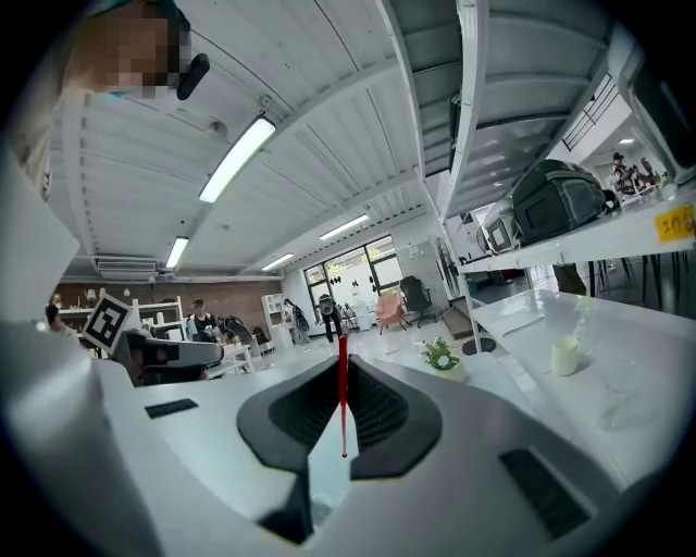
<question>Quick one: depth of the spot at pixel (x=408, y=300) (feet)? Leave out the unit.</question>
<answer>12.1</answer>
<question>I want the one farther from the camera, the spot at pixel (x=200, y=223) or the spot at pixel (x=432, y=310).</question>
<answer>spot at pixel (x=432, y=310)</answer>
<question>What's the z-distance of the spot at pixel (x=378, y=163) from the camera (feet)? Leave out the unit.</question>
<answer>7.5</answer>
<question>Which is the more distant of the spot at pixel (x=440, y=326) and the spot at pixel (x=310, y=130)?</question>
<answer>spot at pixel (x=440, y=326)</answer>
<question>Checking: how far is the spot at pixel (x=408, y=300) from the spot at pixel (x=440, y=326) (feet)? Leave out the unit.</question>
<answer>3.4</answer>
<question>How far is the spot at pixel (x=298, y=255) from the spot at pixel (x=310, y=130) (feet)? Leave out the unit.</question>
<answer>12.1</answer>
